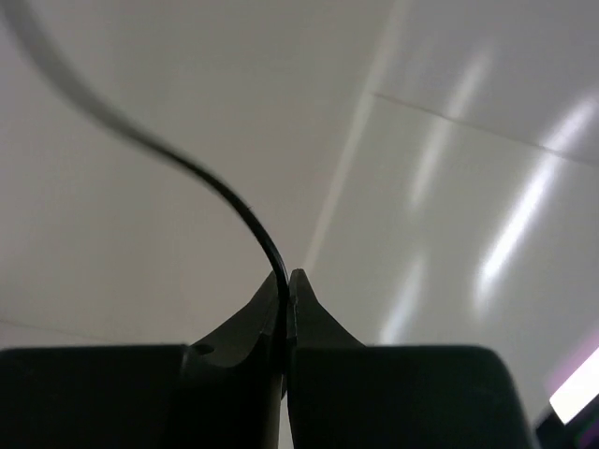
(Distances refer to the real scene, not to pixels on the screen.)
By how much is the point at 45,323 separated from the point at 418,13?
2.529 feet

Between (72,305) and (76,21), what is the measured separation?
1.492 feet

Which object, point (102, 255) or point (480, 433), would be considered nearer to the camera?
point (480, 433)

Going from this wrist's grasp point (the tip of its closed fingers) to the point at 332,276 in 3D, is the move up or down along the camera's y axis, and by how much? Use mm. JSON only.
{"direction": "down", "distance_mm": 67}

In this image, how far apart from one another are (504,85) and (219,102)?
0.378m

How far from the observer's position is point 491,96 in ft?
1.619

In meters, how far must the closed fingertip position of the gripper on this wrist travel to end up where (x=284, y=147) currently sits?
0.393

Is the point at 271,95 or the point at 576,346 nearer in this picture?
the point at 271,95

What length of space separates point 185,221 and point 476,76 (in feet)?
1.503

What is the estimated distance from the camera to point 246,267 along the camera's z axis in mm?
622

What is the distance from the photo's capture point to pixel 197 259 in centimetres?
60.7

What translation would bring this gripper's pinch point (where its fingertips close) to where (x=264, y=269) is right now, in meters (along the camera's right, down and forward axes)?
(-0.057, 0.053, 0.479)

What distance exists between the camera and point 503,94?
492 mm

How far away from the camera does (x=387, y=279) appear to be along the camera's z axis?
2.142 feet

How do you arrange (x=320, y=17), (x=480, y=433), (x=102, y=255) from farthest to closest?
(x=102, y=255) → (x=320, y=17) → (x=480, y=433)

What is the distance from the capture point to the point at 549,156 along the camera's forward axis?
0.538 meters

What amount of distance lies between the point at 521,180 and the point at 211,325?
579 millimetres

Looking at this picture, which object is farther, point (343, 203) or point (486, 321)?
point (486, 321)

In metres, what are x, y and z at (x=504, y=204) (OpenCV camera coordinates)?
(0.318, -0.036, 0.577)

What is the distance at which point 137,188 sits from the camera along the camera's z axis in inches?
21.04

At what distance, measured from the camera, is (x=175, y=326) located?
68.2 cm

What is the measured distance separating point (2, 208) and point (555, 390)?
1105 mm

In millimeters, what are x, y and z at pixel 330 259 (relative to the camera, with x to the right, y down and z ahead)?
(50, 55, 628)

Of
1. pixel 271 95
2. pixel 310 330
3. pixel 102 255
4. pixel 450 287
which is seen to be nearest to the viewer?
pixel 310 330

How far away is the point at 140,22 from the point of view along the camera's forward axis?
426 millimetres

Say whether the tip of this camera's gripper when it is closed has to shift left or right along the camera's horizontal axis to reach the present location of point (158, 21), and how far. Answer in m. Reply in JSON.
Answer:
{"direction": "left", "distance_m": 0.161}

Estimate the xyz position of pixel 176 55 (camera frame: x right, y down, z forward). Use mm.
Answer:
(-152, -209, 447)
